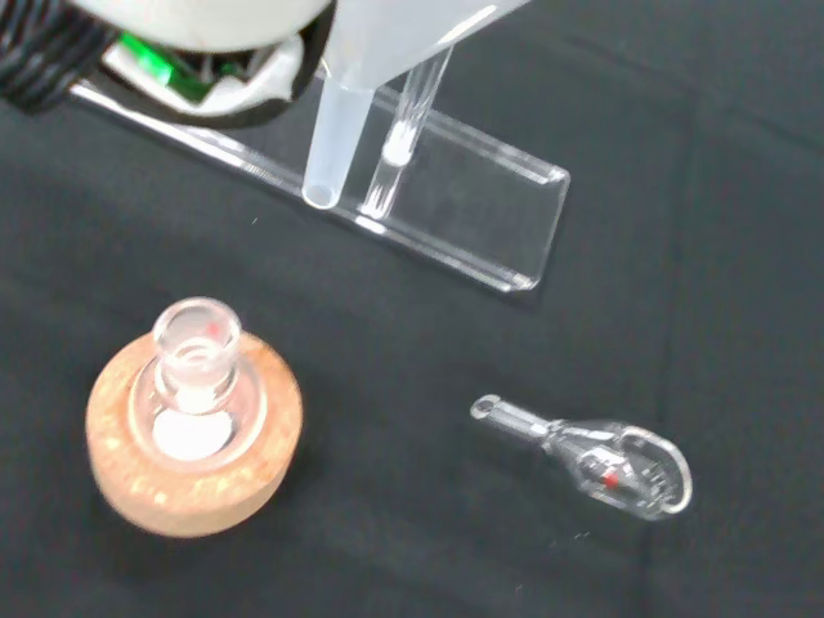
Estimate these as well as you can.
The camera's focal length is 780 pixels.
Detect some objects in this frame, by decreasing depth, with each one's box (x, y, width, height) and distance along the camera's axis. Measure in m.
clear acrylic stand: [72, 48, 497, 244], 0.447 m
clear pear-shaped glass flask: [471, 394, 222, 127], 0.371 m
round cork ring: [86, 332, 217, 205], 0.284 m
clear pear-shaped glass flask: [129, 297, 138, 176], 0.282 m

